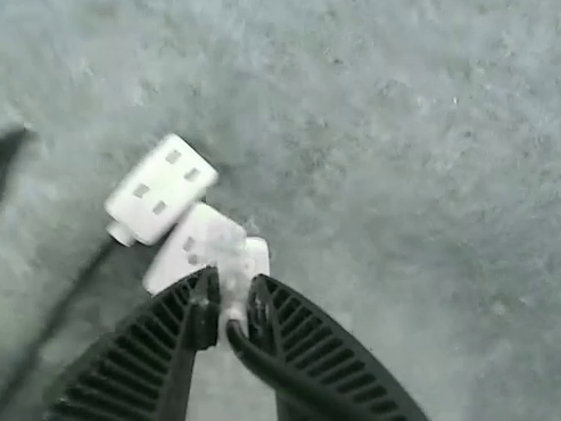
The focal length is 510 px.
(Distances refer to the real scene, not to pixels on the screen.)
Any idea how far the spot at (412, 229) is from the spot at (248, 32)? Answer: 5.1 inches
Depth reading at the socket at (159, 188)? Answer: 9.6 inches
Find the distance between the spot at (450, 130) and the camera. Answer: 10.4 inches
